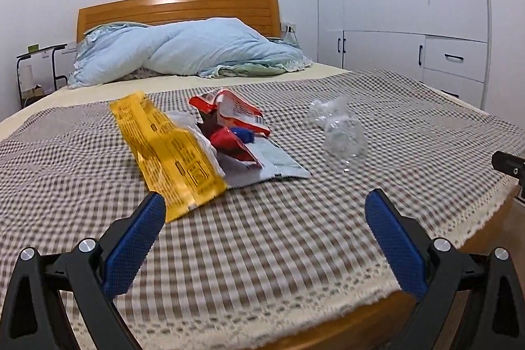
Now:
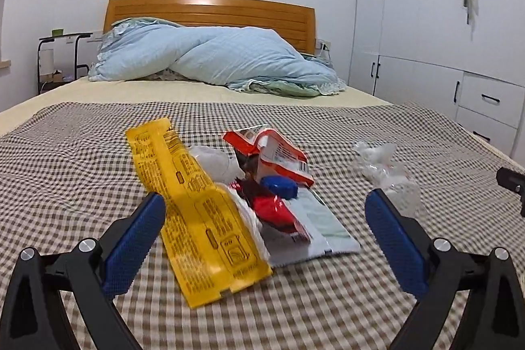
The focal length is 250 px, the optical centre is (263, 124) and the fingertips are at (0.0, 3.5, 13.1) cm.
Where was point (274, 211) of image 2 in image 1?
[226, 139]
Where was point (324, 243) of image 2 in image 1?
[274, 169]
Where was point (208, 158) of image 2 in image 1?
[177, 118]
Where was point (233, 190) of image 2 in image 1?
[193, 129]
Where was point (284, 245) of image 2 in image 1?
[239, 169]
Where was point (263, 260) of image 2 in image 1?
[219, 177]
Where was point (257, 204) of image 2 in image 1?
[212, 136]
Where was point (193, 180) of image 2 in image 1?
[163, 126]
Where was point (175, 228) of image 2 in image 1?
[152, 165]
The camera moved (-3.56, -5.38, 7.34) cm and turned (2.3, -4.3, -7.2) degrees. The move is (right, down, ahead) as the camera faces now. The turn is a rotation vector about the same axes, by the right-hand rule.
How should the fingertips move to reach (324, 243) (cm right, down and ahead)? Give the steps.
Same point in image 1: (274, 169)
Lens distortion: too large to triangulate
Depth by eye ≈ 23.8 cm
Right of the camera ≈ 6.4 cm
Down from the camera ≈ 12.6 cm
From the fingertips = (right, down, depth) - fingertips = (6.4, 12.6, 23.8) - (0.0, 3.5, 13.1) = (6.4, 9.1, 10.7) cm
If I closed now, would that point be between the fingertips? no
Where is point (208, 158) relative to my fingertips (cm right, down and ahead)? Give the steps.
Same point in image 1: (177, 118)
Lens distortion: small
With the camera's turn undone = (177, 118) rotated by (-2.3, 4.3, 7.2) degrees = (198, 119)
Shift in y = 119 - 158 = -39 px
Pixels from centre = 119 - 124 = -5 px
Depth = (focal length * move down - pixels from centre * move ahead) / shift = (250 * (-5.38) - (-5) * 7.34) / (-39) = (-1345 - (-36.7)) / (-39) = -1308.3 / (-39) = 33.5 cm
Right of the camera ≈ -7.6 cm
Down from the camera ≈ 4.7 cm
From the fingertips = (right, down, depth) - fingertips = (-7.6, 4.7, 33.5) - (0.0, 3.5, 13.1) = (-7.6, 1.2, 20.4) cm
If I closed now, would that point be between the fingertips? no
